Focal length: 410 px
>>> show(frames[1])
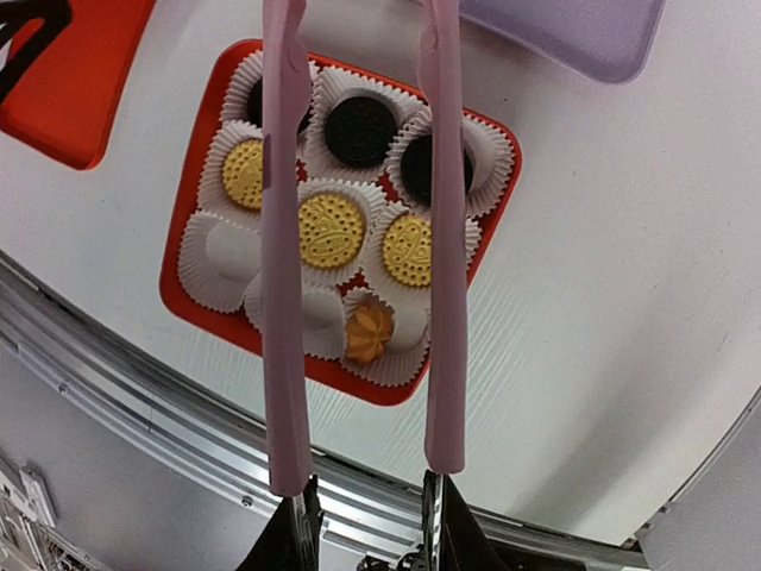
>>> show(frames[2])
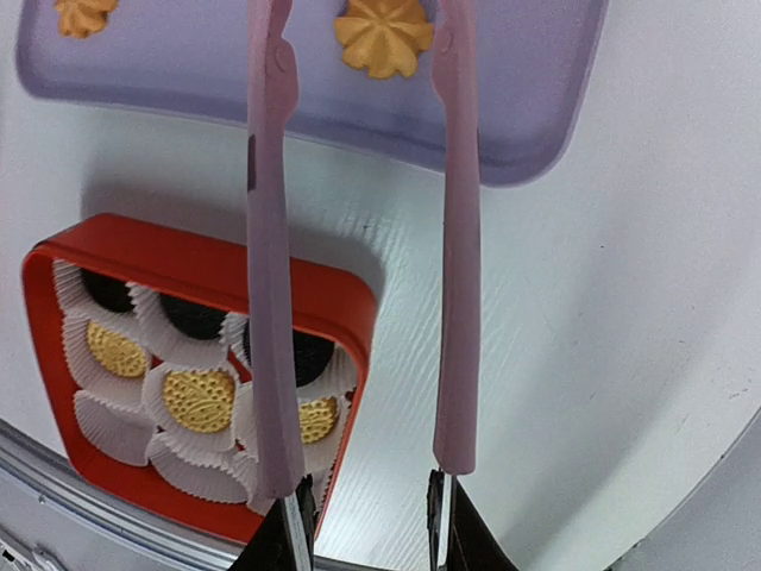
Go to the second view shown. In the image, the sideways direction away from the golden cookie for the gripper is right.
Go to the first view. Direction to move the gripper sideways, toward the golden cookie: left.
